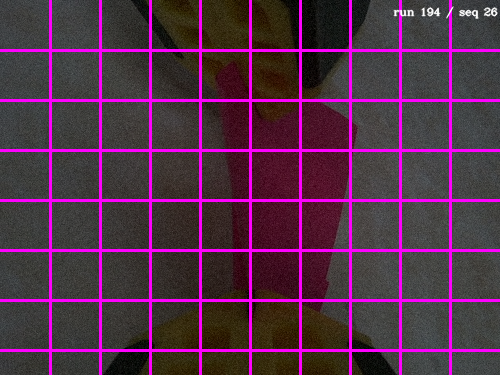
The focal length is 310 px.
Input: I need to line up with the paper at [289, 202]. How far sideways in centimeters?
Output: Right 1.7 cm
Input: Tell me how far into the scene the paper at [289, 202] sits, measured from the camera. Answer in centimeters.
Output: Roughly 13.4 cm
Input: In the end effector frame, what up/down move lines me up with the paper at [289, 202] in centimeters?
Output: Up 1.0 cm
